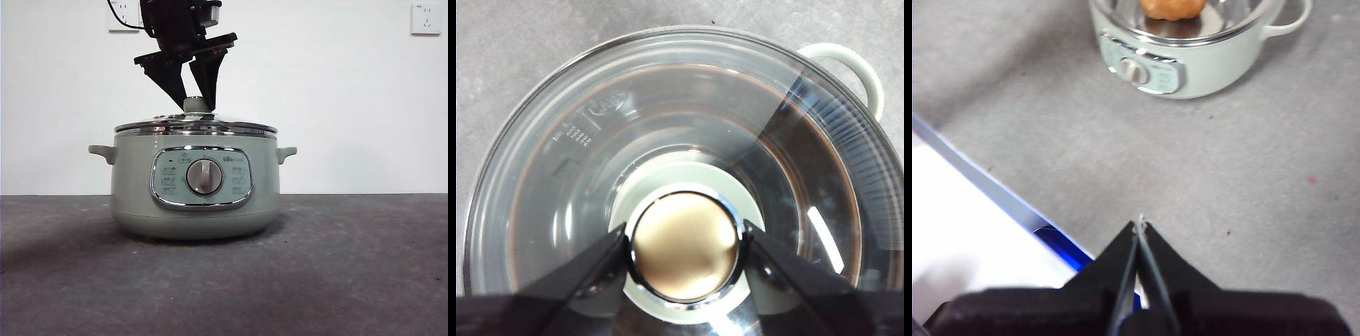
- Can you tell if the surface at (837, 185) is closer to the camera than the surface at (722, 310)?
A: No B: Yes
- A
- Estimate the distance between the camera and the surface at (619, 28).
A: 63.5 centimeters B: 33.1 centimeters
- B
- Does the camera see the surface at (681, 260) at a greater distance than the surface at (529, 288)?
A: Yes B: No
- A
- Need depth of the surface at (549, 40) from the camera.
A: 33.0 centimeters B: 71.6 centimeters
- A
